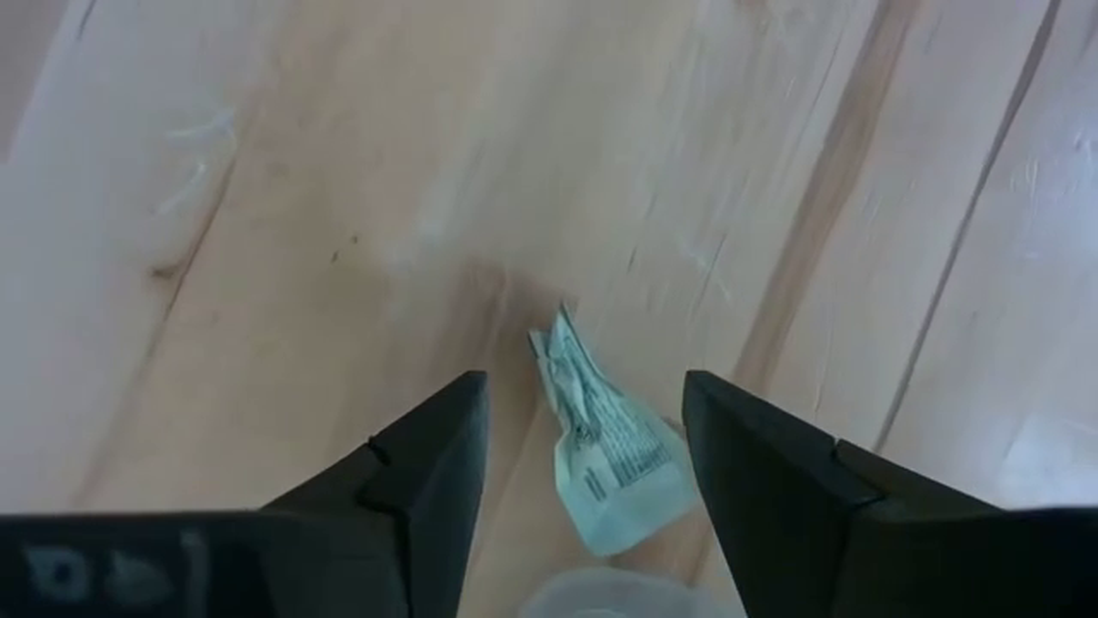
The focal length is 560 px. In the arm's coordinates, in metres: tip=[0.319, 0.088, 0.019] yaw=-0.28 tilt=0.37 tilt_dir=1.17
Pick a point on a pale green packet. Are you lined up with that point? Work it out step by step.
Pale green packet: at (627, 491)
Spot straight below the gripper: (584, 384)
Gap right in the picture ≈ 0.011 m
Gap up in the picture ≈ -0.027 m
Picture right, in the arm's axes = (cos(yaw), sin(yaw)) = (cos(-0.28), sin(-0.28)) = (0.961, -0.276)
Picture up, in the arm's axes = (-sin(yaw), cos(yaw)) = (0.276, 0.961)
Move = gap right × picture right + gap up × picture up = 0.011 × (0.961, -0.276) + (-0.027) × (0.276, 0.961) = (0.003, -0.029) m
Target = tip + move = (0.319, 0.088) + (0.003, -0.029) = (0.322, 0.059) m
Distance to move = √(0.003² + (-0.029)²) = 0.029 m
Lined up (within 0.02 m)? 0.029 ≥ 0.02, so no
